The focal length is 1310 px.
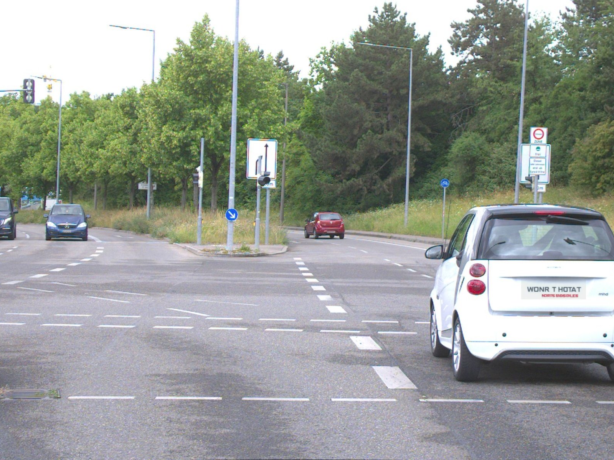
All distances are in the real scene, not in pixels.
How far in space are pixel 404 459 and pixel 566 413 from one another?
7.81ft

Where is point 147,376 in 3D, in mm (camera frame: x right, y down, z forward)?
(-1388, 1271, 11471)

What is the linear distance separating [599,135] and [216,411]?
6902 cm

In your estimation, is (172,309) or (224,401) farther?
(172,309)

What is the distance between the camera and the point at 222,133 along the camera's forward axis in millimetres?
60800

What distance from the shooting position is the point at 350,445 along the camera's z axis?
8.53 m

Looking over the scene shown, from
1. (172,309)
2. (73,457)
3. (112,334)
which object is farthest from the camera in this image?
(172,309)

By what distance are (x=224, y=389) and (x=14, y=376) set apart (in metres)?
1.90

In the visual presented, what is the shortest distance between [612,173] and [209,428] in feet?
214

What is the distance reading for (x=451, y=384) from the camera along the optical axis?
1143cm

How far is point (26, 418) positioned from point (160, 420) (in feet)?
3.19

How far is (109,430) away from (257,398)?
1.81m

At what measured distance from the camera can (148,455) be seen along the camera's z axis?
26.2ft

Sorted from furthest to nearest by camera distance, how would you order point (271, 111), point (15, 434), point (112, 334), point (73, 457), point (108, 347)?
1. point (271, 111)
2. point (112, 334)
3. point (108, 347)
4. point (15, 434)
5. point (73, 457)

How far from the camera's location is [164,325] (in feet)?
54.6

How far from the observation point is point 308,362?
41.9 ft

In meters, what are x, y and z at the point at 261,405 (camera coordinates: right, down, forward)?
(-0.35, 1.33, 10.05)

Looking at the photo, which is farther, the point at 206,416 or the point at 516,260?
the point at 516,260

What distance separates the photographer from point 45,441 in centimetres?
848

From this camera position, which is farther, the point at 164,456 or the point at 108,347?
the point at 108,347

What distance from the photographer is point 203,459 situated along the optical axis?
26.2ft

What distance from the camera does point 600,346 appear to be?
35.2 ft

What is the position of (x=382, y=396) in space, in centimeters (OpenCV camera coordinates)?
(60, 133, 1057)
